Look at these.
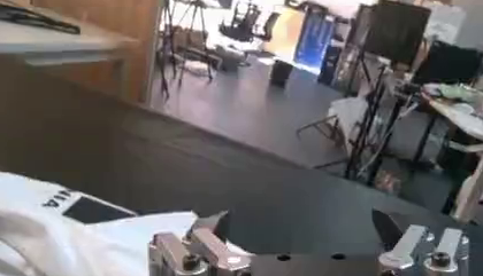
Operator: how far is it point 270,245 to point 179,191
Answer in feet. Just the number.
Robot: 0.4
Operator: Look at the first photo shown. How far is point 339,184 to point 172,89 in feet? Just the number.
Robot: 10.9
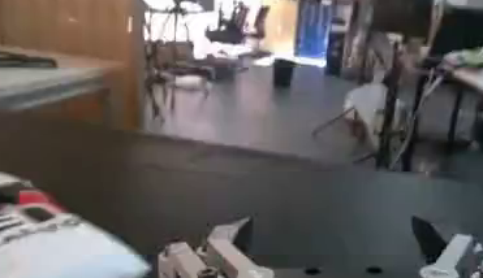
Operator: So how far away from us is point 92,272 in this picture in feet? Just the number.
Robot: 1.0
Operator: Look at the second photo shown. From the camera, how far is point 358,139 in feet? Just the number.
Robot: 11.3
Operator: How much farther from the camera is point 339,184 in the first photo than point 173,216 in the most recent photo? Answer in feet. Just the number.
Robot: 0.4
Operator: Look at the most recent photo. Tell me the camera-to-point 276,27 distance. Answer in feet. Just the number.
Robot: 22.9
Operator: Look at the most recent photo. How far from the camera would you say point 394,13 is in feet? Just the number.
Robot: 6.9
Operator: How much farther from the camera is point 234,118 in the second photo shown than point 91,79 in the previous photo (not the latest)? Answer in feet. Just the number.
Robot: 7.9
